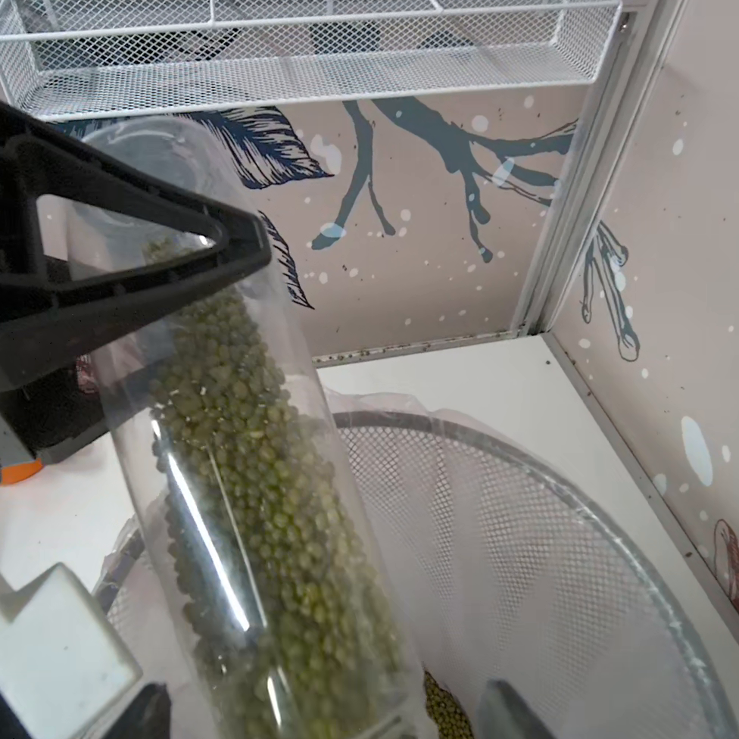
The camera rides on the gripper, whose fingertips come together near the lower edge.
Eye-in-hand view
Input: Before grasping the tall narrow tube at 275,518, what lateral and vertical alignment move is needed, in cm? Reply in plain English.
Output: The gripper is lined up with the tall narrow tube at 275,518 once it moves 1.2 centimetres to the left and 0.9 centimetres up.
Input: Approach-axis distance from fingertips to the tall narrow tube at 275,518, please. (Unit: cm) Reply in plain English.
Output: To be level with the tall narrow tube at 275,518, the gripper must still advance 4.2 centimetres.
